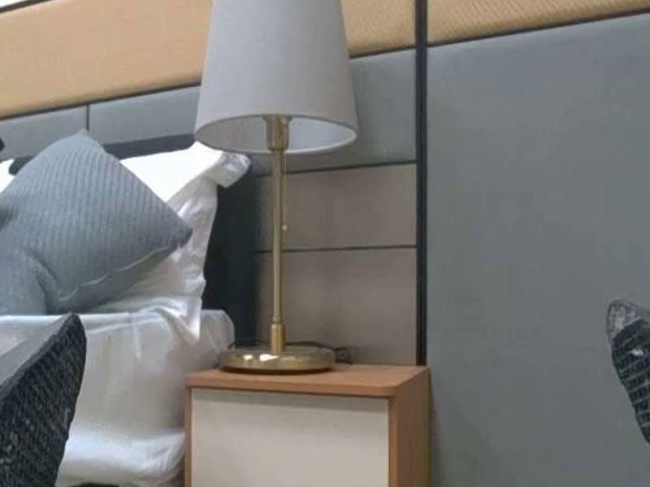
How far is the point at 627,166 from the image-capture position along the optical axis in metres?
1.10

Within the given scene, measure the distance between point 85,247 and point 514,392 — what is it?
785 millimetres

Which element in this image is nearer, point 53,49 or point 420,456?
point 420,456

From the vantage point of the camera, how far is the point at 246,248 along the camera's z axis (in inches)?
54.10

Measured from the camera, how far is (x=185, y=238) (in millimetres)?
1180

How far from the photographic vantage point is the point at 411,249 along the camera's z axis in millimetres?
1246

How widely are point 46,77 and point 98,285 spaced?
31.16 inches

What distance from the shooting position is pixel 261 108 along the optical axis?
1.16m

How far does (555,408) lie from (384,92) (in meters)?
0.55

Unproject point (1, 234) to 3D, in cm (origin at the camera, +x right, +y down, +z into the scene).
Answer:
(-54.4, -1.2, 103.8)

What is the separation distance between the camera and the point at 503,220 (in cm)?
117.2

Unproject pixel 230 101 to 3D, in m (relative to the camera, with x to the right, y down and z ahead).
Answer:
(-0.177, -0.196, 1.184)

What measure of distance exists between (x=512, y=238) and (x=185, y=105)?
0.80 metres

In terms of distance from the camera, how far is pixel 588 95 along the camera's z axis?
1121 millimetres

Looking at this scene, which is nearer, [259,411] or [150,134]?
[259,411]

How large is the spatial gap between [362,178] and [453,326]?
286 millimetres

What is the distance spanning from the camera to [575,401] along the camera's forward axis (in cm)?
112.0

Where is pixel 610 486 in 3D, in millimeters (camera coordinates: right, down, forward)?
(493, 317, 1097)

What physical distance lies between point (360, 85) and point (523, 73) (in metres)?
0.31

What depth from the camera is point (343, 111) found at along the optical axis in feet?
3.95
